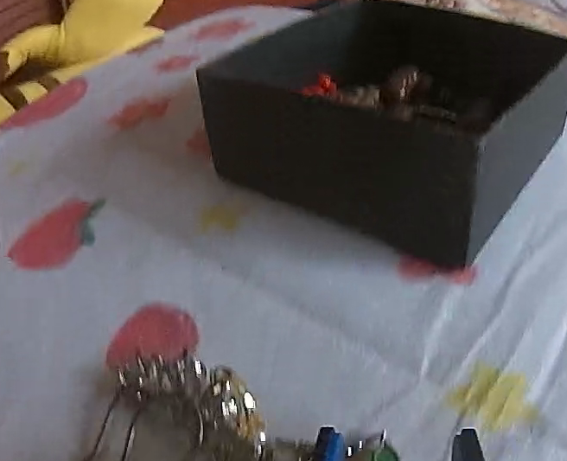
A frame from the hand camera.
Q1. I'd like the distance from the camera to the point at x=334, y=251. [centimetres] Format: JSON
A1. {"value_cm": 20.4}

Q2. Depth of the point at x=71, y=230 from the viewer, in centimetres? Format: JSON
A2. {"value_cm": 24.3}

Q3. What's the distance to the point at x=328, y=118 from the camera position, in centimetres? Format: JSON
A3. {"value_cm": 18.4}

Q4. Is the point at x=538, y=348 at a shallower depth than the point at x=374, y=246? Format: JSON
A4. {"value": true}

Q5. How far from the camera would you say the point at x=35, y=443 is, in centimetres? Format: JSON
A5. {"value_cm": 15.6}

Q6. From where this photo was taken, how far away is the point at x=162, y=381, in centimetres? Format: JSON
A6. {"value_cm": 15.4}

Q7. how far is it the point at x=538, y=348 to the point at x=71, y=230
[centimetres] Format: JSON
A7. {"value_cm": 20.8}

